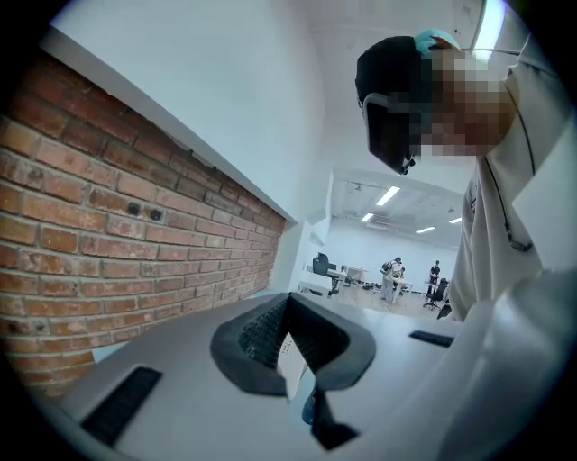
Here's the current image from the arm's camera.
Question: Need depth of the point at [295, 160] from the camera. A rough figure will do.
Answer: 97 centimeters

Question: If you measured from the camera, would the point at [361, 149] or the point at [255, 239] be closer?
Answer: the point at [255, 239]

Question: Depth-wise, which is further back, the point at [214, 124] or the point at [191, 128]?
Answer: the point at [214, 124]

